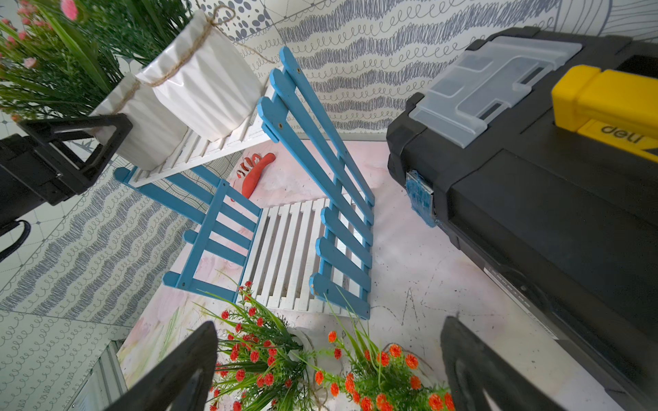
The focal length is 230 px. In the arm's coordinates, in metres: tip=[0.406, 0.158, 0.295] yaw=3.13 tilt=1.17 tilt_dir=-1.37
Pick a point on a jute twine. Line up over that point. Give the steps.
Jute twine: at (211, 24)
Where the gripper would land: (396, 362)
Error right in the picture ≈ -0.082 m
Error up in the picture ≈ 0.228 m
Picture right, in the arm's axes = (cos(yaw), sin(yaw)) = (cos(3.13), sin(3.13)) = (-1.000, 0.012)
Picture up, in the arm's axes = (-sin(yaw), cos(yaw)) = (-0.012, -1.000)
Move = error right * picture right + error up * picture up = -0.082 * (-1.000, 0.012) + 0.228 * (-0.012, -1.000) = (0.079, -0.229) m
Target = tip + move = (0.406, 0.158) + (0.079, -0.229) = (0.485, -0.071) m
Length of the move = sqrt(0.079^2 + (-0.229)^2) = 0.242 m
Lined up to begin with (within 0.02 m)? 0.242 >= 0.02, so no
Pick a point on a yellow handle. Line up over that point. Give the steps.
Yellow handle: at (586, 101)
Where the gripper would land: (396, 362)
Error right in the picture ≈ 0.157 m
Error up in the picture ≈ 0.116 m
Picture right, in the arm's axes = (cos(yaw), sin(yaw)) = (cos(3.13), sin(3.13)) = (-1.000, 0.012)
Picture up, in the arm's axes = (-sin(yaw), cos(yaw)) = (-0.012, -1.000)
Move = error right * picture right + error up * picture up = 0.157 * (-1.000, 0.012) + 0.116 * (-0.012, -1.000) = (-0.158, -0.114) m
Target = tip + move = (0.406, 0.158) + (-0.158, -0.114) = (0.248, 0.044) m
Length of the move = sqrt((-0.158)^2 + (-0.114)^2) = 0.195 m
Lined up to begin with (within 0.02 m)? 0.195 >= 0.02, so no
